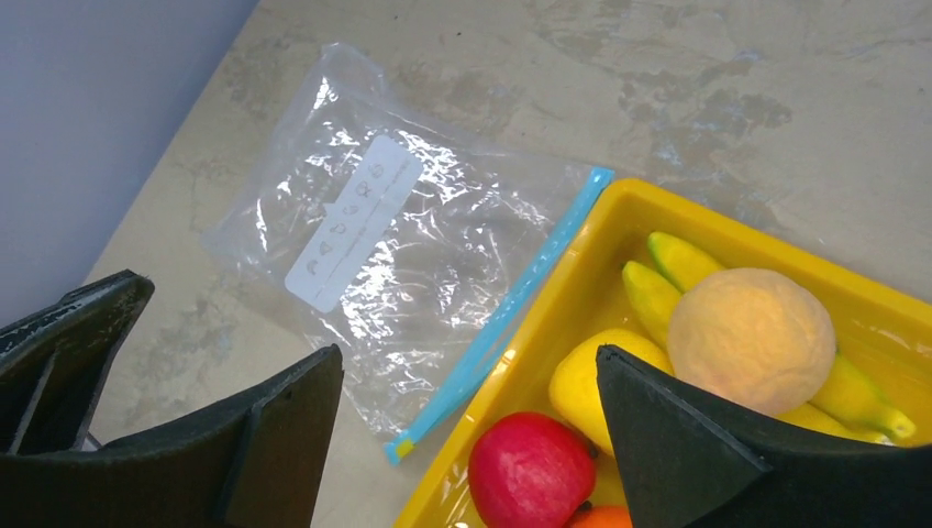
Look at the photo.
Q: If you rotated this photo by 180 degrees, would the red fruit at x=532, y=466 be the higher of the two, compared with the yellow fruit at x=655, y=296?
Options: yes | no
A: yes
Q: Suppose the yellow fruit at x=655, y=296 gets flicked horizontally so it leaves the picture as soon as possible. Does it go left or right?
Options: left | right
A: right
Q: With 12 o'clock as straight ahead, which is closer to the direction of the yellow rectangular plastic tray at x=881, y=319 for a viewer at the camera looking where it looks: 9 o'clock or 3 o'clock?
Options: 9 o'clock | 3 o'clock
A: 3 o'clock
Q: To grab the yellow fruit at x=655, y=296, should the gripper head left or right in the camera's view?
Options: right | left
A: right
Q: If you cropped rows off the top of the photo one at a time, which of the yellow fruit at x=655, y=296 or the red fruit at x=532, y=466 would disappear first?
Options: the red fruit | the yellow fruit
A: the yellow fruit
